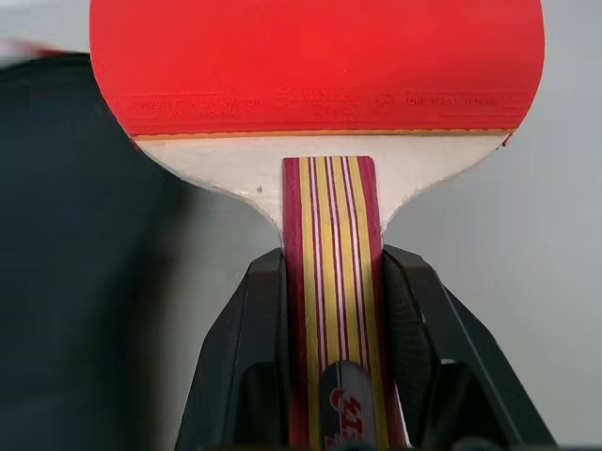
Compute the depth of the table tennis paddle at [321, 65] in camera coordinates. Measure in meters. 0.110 meters
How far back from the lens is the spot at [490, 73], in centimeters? 11.3 centimeters
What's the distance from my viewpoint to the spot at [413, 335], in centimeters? 6.7 centimeters
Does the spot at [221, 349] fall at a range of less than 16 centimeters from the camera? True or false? true
